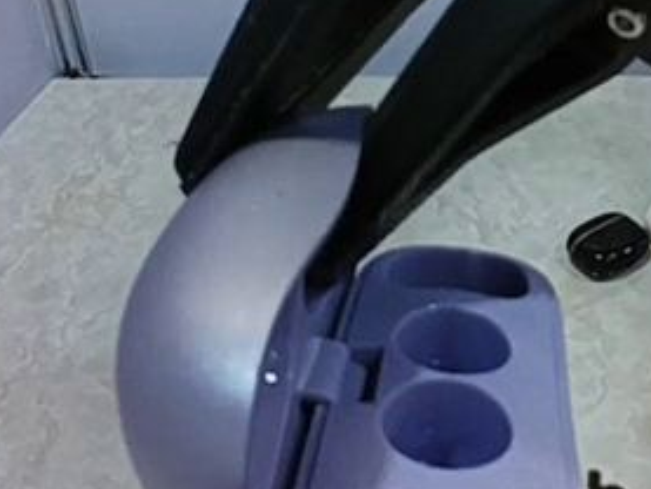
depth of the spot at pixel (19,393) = 0.50 meters
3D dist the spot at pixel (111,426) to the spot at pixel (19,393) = 0.08 meters
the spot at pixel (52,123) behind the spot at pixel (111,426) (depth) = 0.30 meters
